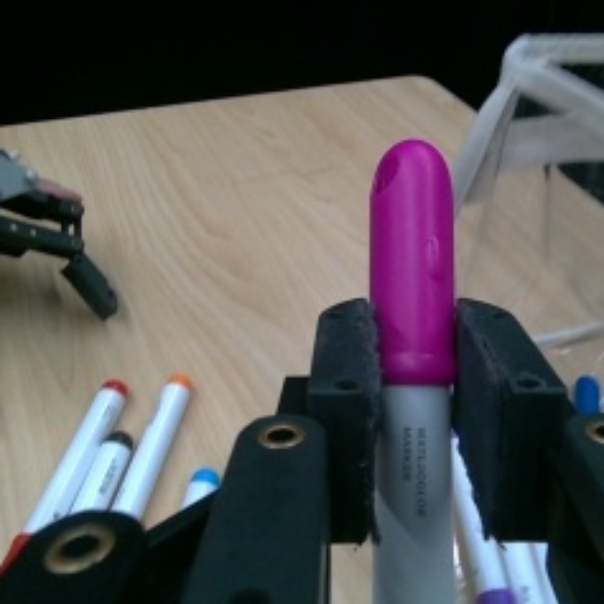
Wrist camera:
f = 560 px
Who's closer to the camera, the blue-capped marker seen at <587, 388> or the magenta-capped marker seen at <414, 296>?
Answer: the magenta-capped marker
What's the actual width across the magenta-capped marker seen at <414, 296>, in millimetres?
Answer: 17 millimetres
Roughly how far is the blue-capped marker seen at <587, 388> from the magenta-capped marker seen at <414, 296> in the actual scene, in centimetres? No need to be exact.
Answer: 27 centimetres
